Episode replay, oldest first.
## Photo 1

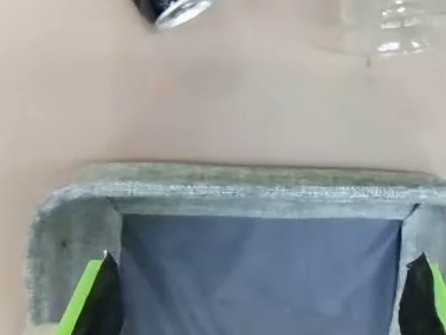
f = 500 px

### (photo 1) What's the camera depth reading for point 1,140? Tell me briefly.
About 13.2 in from the camera.

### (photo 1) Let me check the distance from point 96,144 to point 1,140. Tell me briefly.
roughly 2.8 in

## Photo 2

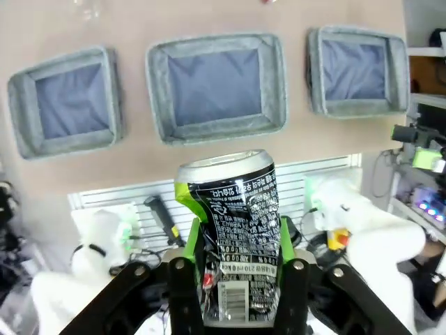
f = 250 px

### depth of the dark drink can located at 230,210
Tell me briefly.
Roughly 4.4 in from the viewpoint.

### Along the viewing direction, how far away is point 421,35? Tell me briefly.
Estimated at 53.7 in.

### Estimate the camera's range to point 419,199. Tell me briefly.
Roughly 74.3 in from the viewpoint.

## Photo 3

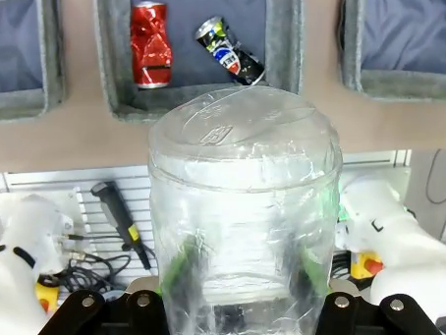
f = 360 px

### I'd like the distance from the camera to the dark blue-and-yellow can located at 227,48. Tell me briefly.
Estimated at 19.7 in.

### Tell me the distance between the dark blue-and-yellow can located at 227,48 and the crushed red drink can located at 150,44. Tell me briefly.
Looks like 4.4 in.

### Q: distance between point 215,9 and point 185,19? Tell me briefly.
About 1.9 in, straight-line.

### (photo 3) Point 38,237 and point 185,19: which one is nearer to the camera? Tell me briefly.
The closer one is point 185,19.

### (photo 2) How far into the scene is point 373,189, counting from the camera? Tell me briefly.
Its depth is about 71.4 in.

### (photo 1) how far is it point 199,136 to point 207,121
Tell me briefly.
0.5 in

